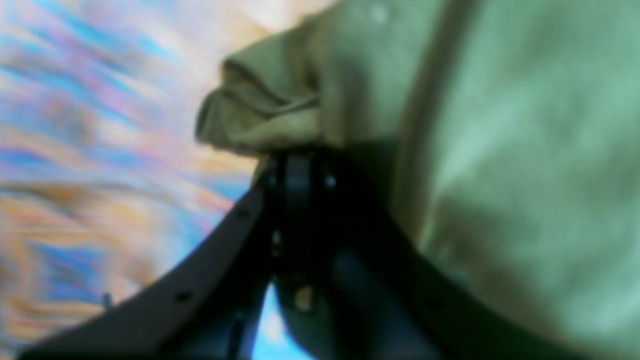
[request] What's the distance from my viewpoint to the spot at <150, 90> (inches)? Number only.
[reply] 4.0
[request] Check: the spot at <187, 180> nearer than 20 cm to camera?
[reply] yes
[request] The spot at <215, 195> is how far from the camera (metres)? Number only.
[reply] 0.111
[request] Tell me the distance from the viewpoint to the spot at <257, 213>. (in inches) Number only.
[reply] 3.4
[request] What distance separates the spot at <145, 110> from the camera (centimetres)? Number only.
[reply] 10.3
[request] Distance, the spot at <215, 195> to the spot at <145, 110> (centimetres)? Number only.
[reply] 3.8
